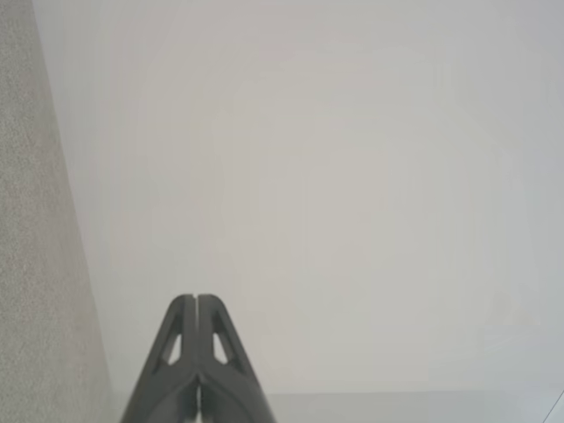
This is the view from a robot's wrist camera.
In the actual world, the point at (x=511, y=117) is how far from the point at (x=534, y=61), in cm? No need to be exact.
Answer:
Approximately 6 centimetres.
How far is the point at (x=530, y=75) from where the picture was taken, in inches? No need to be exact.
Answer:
21 inches.
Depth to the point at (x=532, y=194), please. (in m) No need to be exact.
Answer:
Depth: 0.59 metres.
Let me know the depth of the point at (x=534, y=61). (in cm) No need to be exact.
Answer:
Somewhere near 52 centimetres.
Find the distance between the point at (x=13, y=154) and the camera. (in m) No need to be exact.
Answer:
Depth: 0.26 metres.
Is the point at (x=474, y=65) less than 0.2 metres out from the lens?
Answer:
Nope
